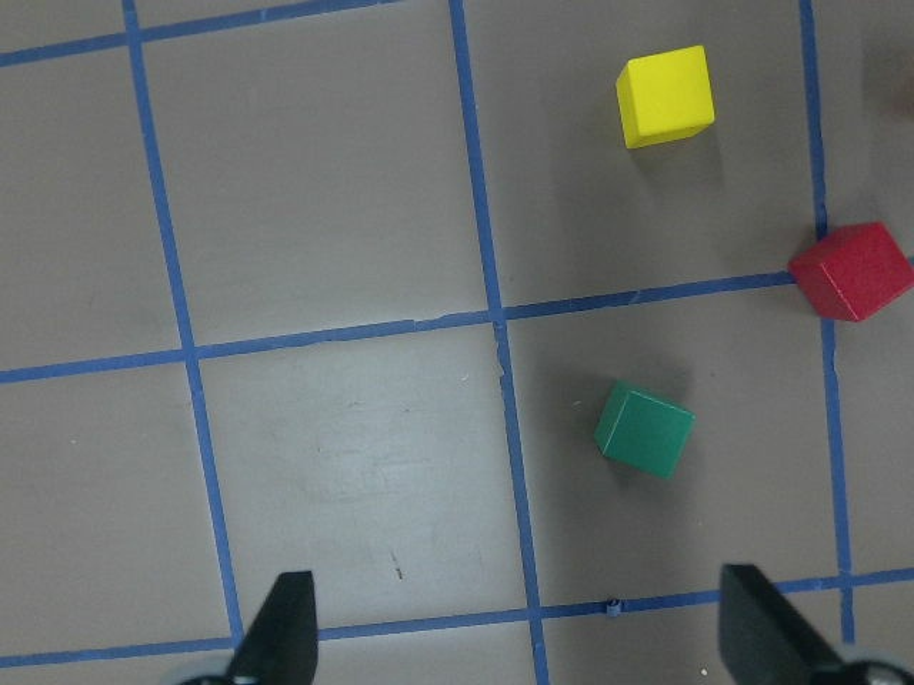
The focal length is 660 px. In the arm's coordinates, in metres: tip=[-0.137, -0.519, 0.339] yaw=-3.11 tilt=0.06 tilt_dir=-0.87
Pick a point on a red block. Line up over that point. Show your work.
Red block: at (854, 271)
Where the gripper would land: (499, 391)
Gap right in the picture ≈ 0.235 m
Gap up in the picture ≈ 0.084 m
Picture right, in the arm's axes = (cos(yaw), sin(yaw)) = (cos(-3.11), sin(-3.11)) = (-1.000, -0.032)
Picture up, in the arm's axes = (-sin(yaw), cos(yaw)) = (0.032, -1.000)
Move = gap right × picture right + gap up × picture up = 0.235 × (-1.000, -0.032) + 0.084 × (0.032, -1.000) = (-0.232, -0.092) m
Goal = tip + move = (-0.137, -0.519) + (-0.232, -0.092) = (-0.369, -0.611) m
Distance to move = √((-0.232)² + (-0.092)²) = 0.250 m
Lined up already (within 0.02 m)? 0.250 ≥ 0.02, so no
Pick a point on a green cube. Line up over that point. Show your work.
Green cube: at (643, 431)
Where the gripper would land: (499, 391)
Gap right in the picture ≈ 0.097 m
Gap up in the picture ≈ -0.022 m
Picture right, in the arm's axes = (cos(yaw), sin(yaw)) = (cos(-3.11), sin(-3.11)) = (-1.000, -0.032)
Picture up, in the arm's axes = (-sin(yaw), cos(yaw)) = (0.032, -1.000)
Move = gap right × picture right + gap up × picture up = 0.097 × (-1.000, -0.032) + (-0.022) × (0.032, -1.000) = (-0.098, 0.019) m
Goal = tip + move = (-0.137, -0.519) + (-0.098, 0.019) = (-0.235, -0.500) m
Distance to move = √((-0.098)² + 0.019²) = 0.100 m
Lined up already (within 0.02 m)? 0.100 ≥ 0.02, so no
